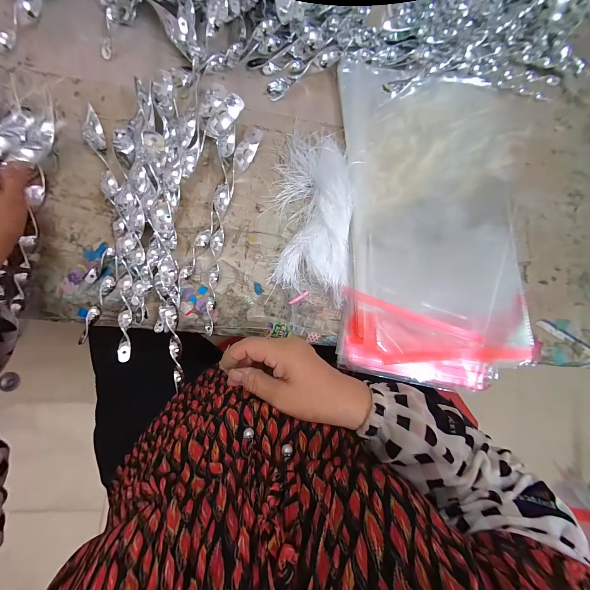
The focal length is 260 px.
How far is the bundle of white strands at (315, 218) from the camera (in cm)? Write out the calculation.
Endpoints: (318, 135), (310, 293)
Physical span ≈ 21.6 cm
Span in the image = √((318 - 310)² + (293 - 135)²) = 158 px
Distance = focal length · physical span / span in the image = 260 · 21.6 / 158 = 35.5 cm
